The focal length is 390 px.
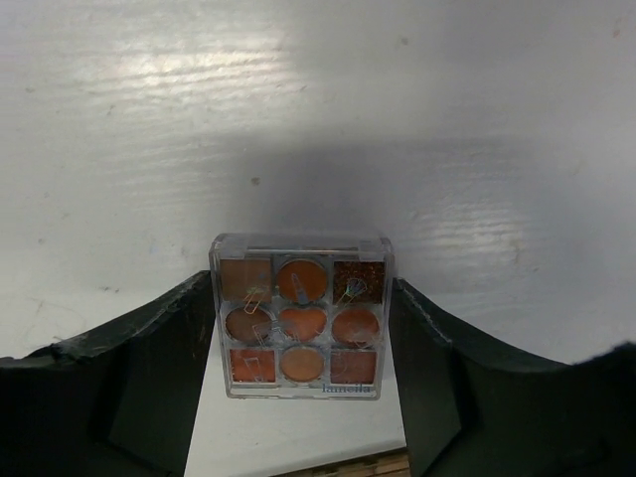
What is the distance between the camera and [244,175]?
135 millimetres

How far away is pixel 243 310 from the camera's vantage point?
13.8cm

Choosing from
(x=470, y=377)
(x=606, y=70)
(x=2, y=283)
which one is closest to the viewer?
(x=470, y=377)

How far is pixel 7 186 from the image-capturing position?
0.457 feet

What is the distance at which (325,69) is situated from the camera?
0.395 ft

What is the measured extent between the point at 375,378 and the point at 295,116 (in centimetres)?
9.8

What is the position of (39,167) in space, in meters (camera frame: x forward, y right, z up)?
(0.136, -0.098, 0.026)

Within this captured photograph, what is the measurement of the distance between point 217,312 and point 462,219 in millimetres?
94

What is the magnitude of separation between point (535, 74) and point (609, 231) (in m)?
0.07

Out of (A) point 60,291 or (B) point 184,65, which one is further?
(A) point 60,291

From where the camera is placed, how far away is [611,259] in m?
0.14

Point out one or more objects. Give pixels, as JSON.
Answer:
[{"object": "square clear-cased eyeshadow palette", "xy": [301, 316]}]

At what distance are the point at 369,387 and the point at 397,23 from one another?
0.12 meters

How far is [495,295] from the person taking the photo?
0.15 meters

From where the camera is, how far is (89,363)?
0.07 m

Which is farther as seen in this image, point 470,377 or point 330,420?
point 330,420

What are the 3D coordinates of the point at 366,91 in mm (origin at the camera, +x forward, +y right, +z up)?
(123, 15, 47)

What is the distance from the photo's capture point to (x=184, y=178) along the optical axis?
0.14 meters
